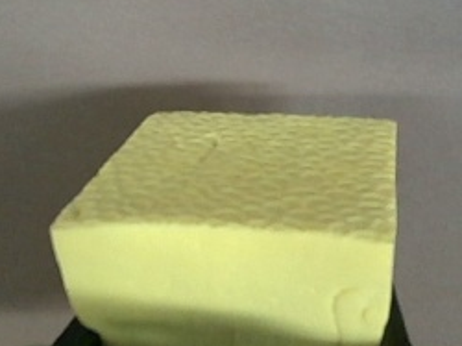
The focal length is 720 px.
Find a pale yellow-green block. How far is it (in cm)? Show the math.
Location: (224, 252)
Endpoints: (72, 308), (387, 308)
Apparent span = 387 - 72 = 315 px
Real span: about 5.4 cm
Depth = focal length * real span / apparent span = 720 * 5.4 / 315 = 12.3 cm
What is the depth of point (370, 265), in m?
0.114
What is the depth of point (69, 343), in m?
0.130
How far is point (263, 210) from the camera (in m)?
0.121
